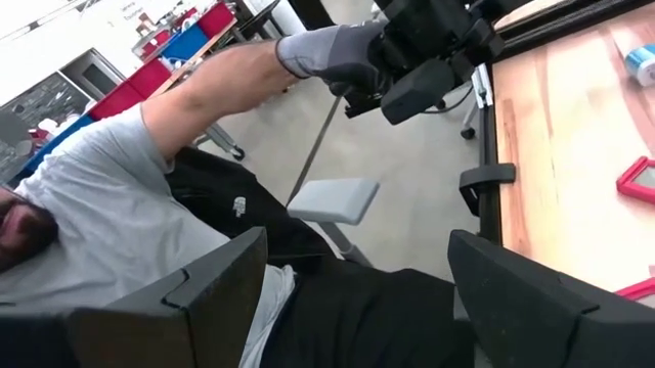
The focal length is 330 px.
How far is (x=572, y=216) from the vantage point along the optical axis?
306mm

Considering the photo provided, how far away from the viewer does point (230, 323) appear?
0.077 meters

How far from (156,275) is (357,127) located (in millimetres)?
2149

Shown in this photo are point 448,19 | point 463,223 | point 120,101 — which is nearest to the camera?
point 448,19

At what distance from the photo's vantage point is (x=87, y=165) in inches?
19.86

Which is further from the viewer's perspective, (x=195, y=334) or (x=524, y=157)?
(x=524, y=157)

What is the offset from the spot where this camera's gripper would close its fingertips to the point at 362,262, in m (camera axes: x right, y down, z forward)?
(0.078, 0.178, 0.737)

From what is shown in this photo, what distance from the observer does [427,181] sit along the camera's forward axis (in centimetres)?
170.5

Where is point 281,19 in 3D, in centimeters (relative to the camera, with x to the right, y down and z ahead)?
(-51.7, -185.5, 372.4)

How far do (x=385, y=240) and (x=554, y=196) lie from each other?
129.8 cm

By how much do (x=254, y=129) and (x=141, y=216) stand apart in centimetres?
350.3

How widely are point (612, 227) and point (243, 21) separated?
12.978 feet

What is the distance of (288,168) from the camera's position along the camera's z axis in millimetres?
2729

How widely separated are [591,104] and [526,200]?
0.147 metres

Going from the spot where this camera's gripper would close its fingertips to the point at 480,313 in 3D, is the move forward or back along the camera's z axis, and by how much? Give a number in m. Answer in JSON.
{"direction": "back", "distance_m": 0.021}

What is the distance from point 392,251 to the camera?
1.531m

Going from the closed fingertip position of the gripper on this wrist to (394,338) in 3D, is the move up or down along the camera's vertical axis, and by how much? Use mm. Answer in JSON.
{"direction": "down", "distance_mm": 218}

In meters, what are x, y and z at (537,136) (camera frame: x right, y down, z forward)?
(0.248, -0.057, 0.391)

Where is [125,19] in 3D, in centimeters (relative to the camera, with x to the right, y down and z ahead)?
(-261.8, -213.3, 426.0)

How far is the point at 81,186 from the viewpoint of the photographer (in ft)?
1.622

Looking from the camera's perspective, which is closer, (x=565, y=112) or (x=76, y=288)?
(x=565, y=112)

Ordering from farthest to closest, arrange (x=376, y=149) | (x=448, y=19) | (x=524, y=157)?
(x=376, y=149) > (x=524, y=157) > (x=448, y=19)

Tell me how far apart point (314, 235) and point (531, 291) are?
0.838m

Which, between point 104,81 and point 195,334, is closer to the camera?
point 195,334

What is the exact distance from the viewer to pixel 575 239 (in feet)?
0.953

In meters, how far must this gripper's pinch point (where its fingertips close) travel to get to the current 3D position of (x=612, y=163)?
0.338

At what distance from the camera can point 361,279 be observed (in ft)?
2.132
